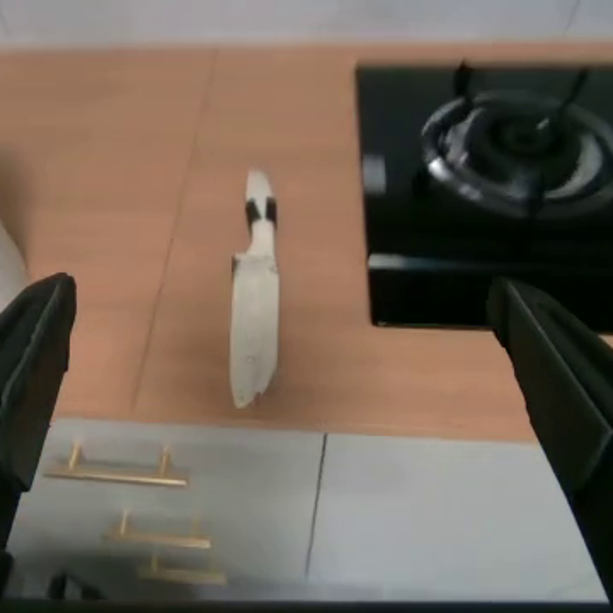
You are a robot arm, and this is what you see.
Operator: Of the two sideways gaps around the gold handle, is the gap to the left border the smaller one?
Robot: yes
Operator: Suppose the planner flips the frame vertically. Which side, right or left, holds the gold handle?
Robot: left
